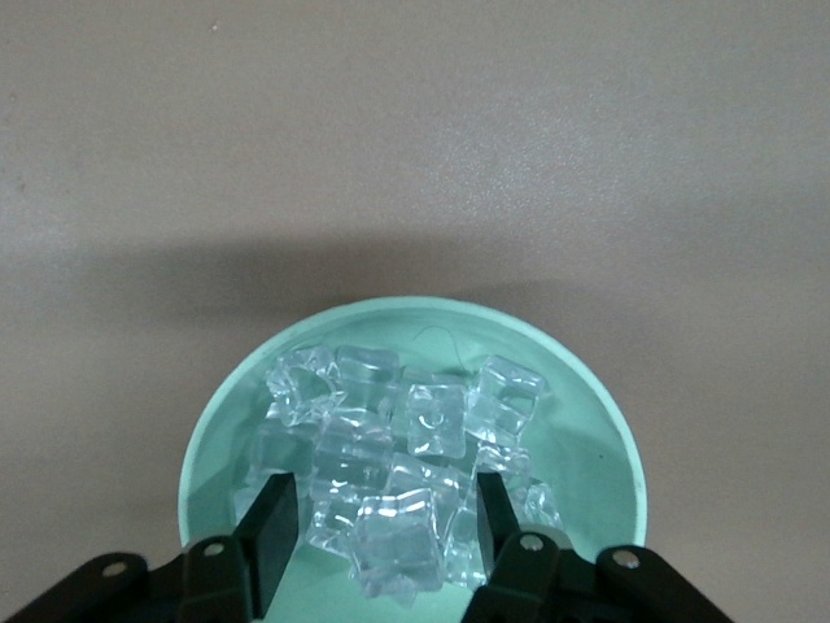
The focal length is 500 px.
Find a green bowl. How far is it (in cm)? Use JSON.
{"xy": [577, 438], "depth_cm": 16.5}
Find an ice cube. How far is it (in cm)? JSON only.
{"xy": [506, 392], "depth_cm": 17.3}
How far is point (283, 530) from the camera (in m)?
0.144
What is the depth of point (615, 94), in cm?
17.5
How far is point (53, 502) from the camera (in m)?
0.203
